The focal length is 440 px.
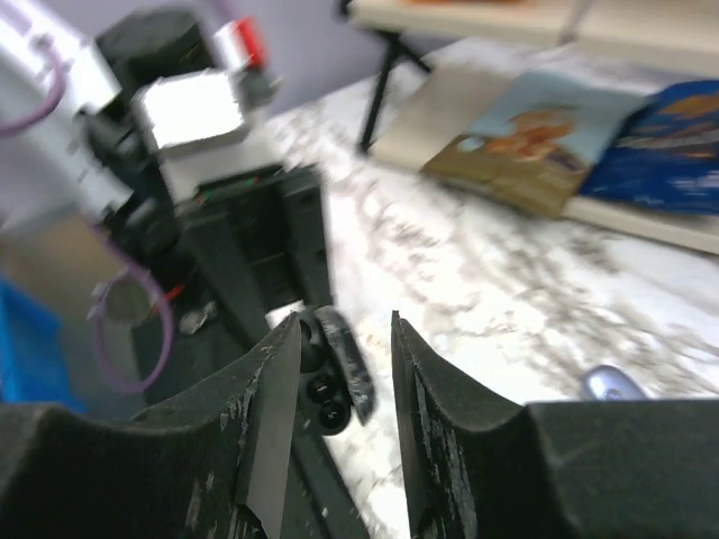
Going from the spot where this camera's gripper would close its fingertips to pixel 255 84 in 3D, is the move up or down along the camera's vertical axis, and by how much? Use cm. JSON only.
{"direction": "up", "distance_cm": 9.7}

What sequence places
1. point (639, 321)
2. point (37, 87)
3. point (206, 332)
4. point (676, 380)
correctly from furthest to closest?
point (206, 332) > point (639, 321) > point (676, 380) > point (37, 87)

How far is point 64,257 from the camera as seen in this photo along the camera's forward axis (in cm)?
62.7

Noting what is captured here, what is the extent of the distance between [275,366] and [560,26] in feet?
1.424

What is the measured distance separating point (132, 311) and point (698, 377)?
0.642m

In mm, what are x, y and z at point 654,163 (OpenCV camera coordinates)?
(337, -125, 503)

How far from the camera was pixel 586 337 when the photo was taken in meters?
0.468

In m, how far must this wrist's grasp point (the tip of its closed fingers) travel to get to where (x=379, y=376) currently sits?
0.337

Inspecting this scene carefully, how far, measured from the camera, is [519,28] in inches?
16.28

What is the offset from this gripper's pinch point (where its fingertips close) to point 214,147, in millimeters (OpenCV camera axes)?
(-61, -76, 50)

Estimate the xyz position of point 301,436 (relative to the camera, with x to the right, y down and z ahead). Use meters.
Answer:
(-0.062, 0.167, 0.447)

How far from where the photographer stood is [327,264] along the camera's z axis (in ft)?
0.794

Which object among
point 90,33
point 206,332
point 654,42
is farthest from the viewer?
point 90,33

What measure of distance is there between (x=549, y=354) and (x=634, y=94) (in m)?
0.393

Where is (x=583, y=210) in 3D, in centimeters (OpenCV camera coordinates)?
(27.2, -7.5, 53.9)

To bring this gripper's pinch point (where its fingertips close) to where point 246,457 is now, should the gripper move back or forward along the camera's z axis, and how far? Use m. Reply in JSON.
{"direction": "back", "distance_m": 0.071}

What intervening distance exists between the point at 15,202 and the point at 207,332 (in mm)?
453

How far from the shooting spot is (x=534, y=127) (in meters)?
0.585

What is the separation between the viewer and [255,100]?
18.5cm

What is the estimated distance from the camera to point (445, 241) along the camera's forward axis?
0.564m

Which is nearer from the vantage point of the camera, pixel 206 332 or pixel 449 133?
pixel 206 332

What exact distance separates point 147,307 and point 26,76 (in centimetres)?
31.4

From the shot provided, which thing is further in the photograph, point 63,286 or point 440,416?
point 63,286

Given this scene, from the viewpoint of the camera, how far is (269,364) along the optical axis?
102 millimetres

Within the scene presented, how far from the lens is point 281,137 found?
730mm

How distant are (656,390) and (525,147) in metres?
0.318

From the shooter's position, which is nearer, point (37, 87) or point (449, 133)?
point (37, 87)
